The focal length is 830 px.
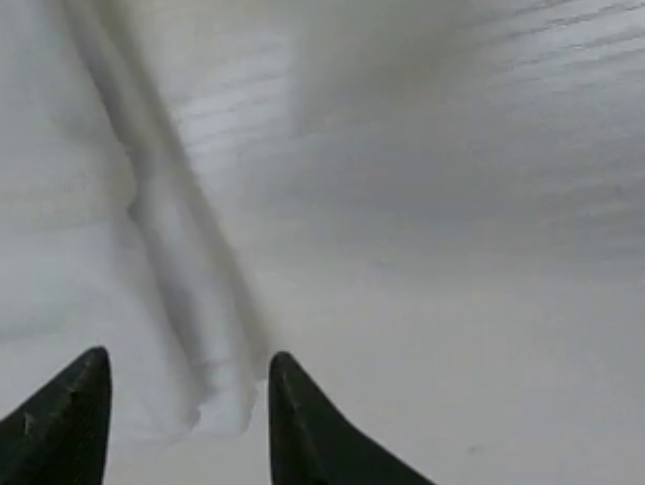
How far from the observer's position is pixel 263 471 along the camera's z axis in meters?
0.241

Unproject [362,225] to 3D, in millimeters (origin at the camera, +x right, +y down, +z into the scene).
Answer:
(9, -4, 187)

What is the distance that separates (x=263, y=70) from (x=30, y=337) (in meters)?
0.097

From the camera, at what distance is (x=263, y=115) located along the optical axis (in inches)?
6.69

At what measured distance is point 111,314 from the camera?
20.3 centimetres

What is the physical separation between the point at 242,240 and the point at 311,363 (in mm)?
42

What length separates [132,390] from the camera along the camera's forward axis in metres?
0.220

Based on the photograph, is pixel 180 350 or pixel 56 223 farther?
pixel 180 350

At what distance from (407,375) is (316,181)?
64 mm

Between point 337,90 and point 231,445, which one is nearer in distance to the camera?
point 337,90

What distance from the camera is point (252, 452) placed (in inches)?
9.29

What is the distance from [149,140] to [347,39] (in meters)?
0.046

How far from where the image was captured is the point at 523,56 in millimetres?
163

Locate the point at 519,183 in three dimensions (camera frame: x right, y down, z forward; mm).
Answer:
(41, -12, 180)

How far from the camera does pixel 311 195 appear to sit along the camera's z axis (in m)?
0.182

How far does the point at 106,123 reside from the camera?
0.170 meters

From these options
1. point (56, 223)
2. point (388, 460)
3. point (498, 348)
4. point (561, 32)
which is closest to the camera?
point (388, 460)

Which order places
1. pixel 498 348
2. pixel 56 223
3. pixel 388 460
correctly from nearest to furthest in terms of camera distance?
1. pixel 388 460
2. pixel 56 223
3. pixel 498 348

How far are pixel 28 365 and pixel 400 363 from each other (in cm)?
9.8

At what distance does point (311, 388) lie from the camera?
126mm

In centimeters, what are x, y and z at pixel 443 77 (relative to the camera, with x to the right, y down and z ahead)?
(2.3, -3.2, 16.5)

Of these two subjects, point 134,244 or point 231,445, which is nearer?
point 134,244

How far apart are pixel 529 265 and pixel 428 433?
61 millimetres
